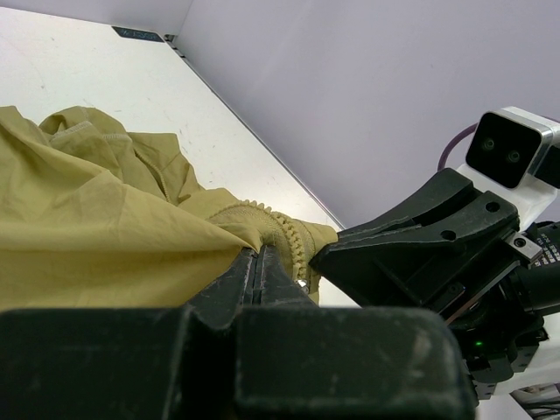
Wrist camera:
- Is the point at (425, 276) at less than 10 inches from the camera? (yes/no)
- Yes.
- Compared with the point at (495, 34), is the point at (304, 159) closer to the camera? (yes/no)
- No.
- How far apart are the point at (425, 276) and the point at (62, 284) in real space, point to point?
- 7.5 inches.
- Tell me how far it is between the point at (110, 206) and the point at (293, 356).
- 6.5 inches.
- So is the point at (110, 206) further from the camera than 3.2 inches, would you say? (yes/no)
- Yes.
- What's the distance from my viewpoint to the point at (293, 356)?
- 1.3 inches.
